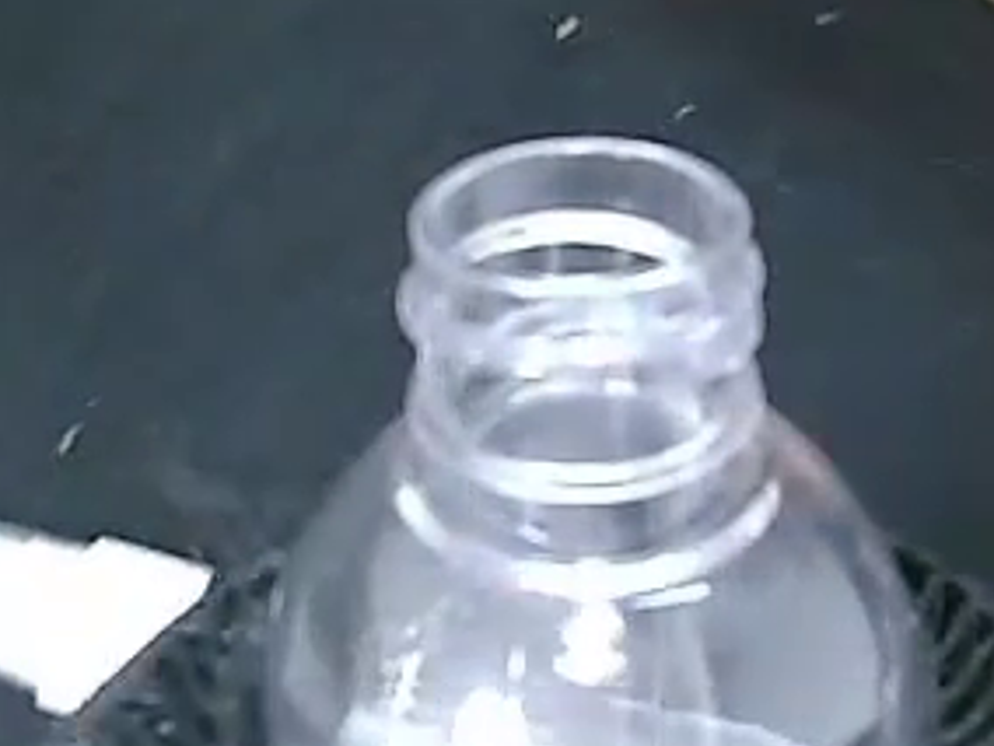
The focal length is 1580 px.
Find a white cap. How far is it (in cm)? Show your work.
Location: (43, 614)
Opposite edges: (10, 682), (55, 538)
Size in the image = √((55 − 10)² + (682 − 538)²) = 151 px
Real size ≈ 2.3 cm
Depth = focal length × real size / size in the image = 1580 × 2.3 / 151 = 24.1 cm
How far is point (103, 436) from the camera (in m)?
0.233
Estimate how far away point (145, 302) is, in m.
0.230
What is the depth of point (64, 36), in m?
0.224
